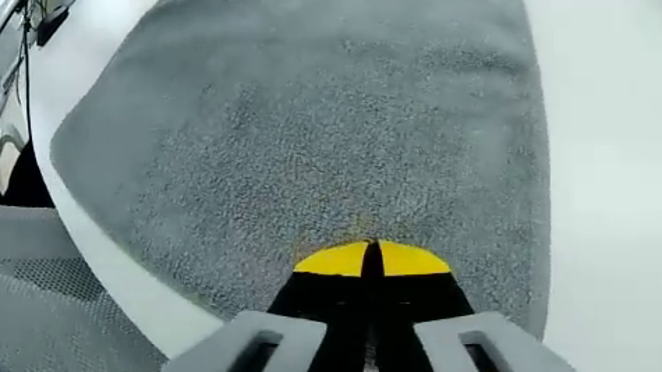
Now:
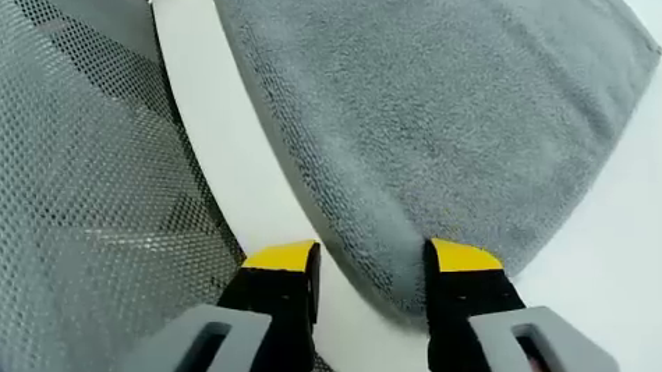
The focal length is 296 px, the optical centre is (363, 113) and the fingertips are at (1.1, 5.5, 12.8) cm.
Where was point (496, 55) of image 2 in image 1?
[366, 95]
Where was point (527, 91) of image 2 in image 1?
[419, 104]
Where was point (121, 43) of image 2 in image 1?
[52, 257]
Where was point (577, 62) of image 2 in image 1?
[442, 25]
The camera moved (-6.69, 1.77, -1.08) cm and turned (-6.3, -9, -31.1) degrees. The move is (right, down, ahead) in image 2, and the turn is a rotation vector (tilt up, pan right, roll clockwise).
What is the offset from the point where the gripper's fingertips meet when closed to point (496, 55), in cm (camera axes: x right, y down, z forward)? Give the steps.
Match in image 1: (366, 95)
Lens distortion: too large to triangulate
Depth ≈ 17.3 cm
Right of the camera ≈ 8.5 cm
Down from the camera ≈ -3.7 cm
From the fingertips = (right, down, depth) − fingertips = (8.5, -3.7, 17.3) − (1.1, 5.5, 12.8) = (7.4, -9.2, 4.5) cm
Between the fingers? no
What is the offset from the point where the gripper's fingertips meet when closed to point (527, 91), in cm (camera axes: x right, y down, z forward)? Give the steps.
Match in image 1: (419, 104)
Lens distortion: too large to triangulate
Depth ≈ 16.3 cm
Right of the camera ≈ 10.2 cm
Down from the camera ≈ -1.4 cm
From the fingertips = (right, down, depth) − fingertips = (10.2, -1.4, 16.3) − (1.1, 5.5, 12.8) = (9.1, -6.9, 3.5) cm
Between the fingers? no
